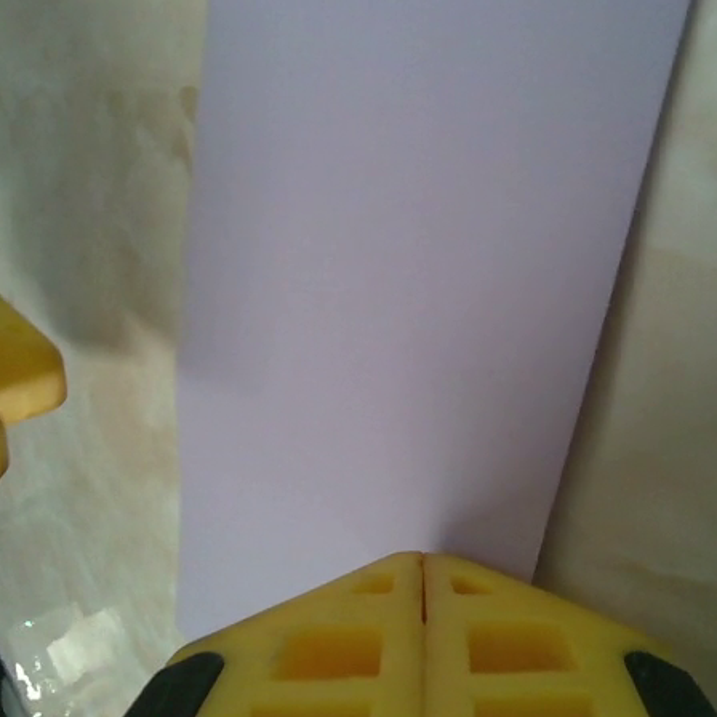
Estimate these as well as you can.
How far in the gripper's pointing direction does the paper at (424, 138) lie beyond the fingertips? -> The gripper's remaining advance to be level with the paper is 2.8 centimeters.
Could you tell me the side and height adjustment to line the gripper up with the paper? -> Lining up the fingers on the paper means moving them 0.1 centimeters right and 6.0 centimeters up.
